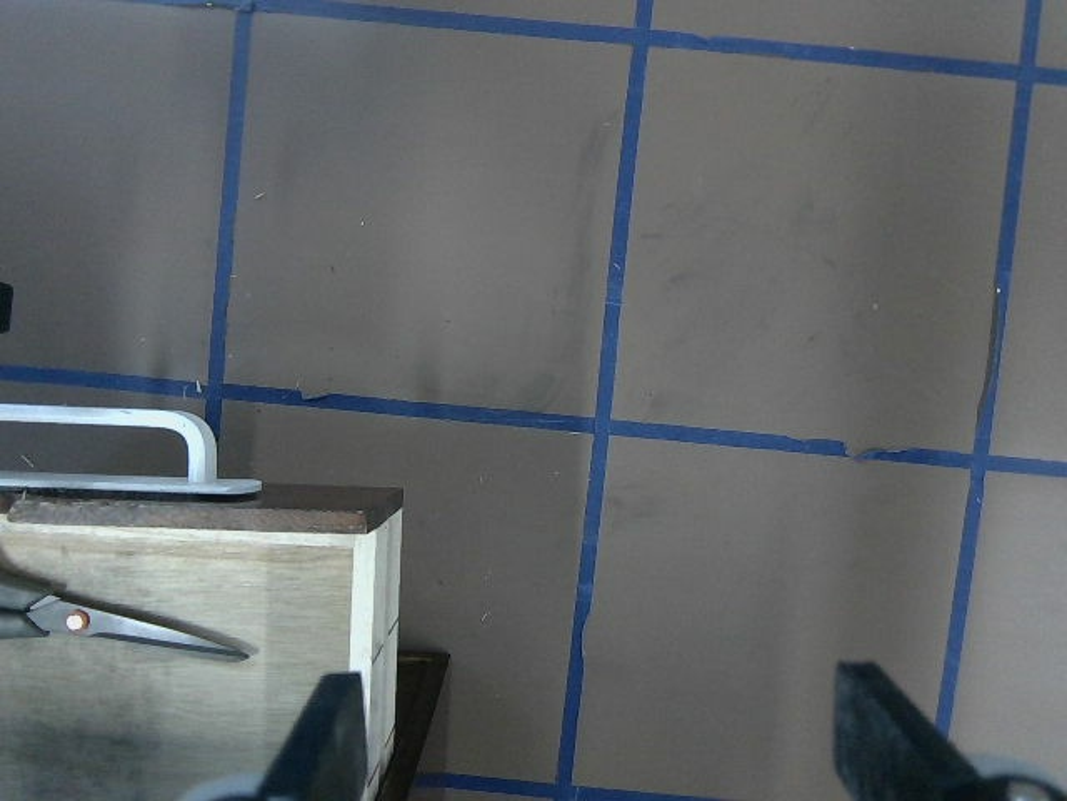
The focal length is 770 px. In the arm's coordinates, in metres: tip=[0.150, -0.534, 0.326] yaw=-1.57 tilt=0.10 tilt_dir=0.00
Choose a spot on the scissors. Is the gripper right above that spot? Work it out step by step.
Scissors: pixel (30, 608)
Spot straight below the gripper: (562, 494)
Error right in the picture ≈ -0.256 m
Error up in the picture ≈ -0.035 m
Picture right, in the arm's axes = (cos(yaw), sin(yaw)) = (cos(-1.57), sin(-1.57)) = (0.001, -1.000)
Picture up, in the arm's axes = (-sin(yaw), cos(yaw)) = (1.000, 0.001)
Move = error right × picture right + error up × picture up = -0.256 × (0.001, -1.000) + (-0.035) × (1.000, 0.001) = (-0.035, 0.256) m
New position = tip + move = (0.150, -0.534) + (-0.035, 0.256) = (0.115, -0.278) m
Distance to move = √((-0.035)² + 0.256²) = 0.258 m
Lined up (within 0.02 m)? 0.258 ≥ 0.02, so no
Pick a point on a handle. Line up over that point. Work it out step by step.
Handle: pixel (197, 438)
Spot straight below the gripper: (562, 494)
Error right in the picture ≈ -0.187 m
Error up in the picture ≈ 0.043 m
Picture right, in the arm's axes = (cos(yaw), sin(yaw)) = (cos(-1.57), sin(-1.57)) = (0.001, -1.000)
Picture up, in the arm's axes = (-sin(yaw), cos(yaw)) = (1.000, 0.001)
Move = error right × picture right + error up × picture up = -0.187 × (0.001, -1.000) + 0.043 × (1.000, 0.001) = (0.043, 0.187) m
New position = tip + move = (0.150, -0.534) + (0.043, 0.187) = (0.193, -0.347) m
Distance to move = √(0.043² + 0.187²) = 0.192 m
Lined up already (within 0.02 m)? 0.192 ≥ 0.02, so no
